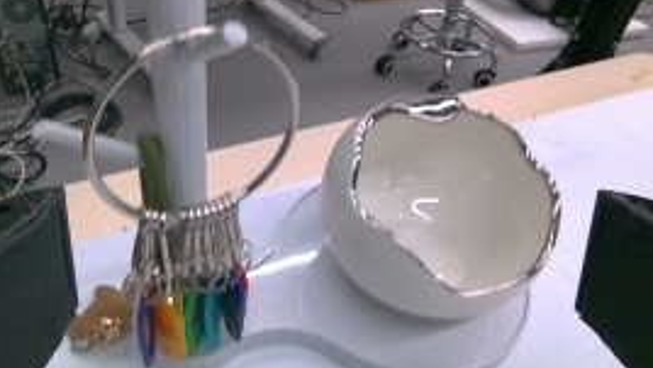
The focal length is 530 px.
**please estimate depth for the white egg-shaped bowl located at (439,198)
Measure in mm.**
352 millimetres

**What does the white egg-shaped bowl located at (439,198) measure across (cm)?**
12.9 centimetres

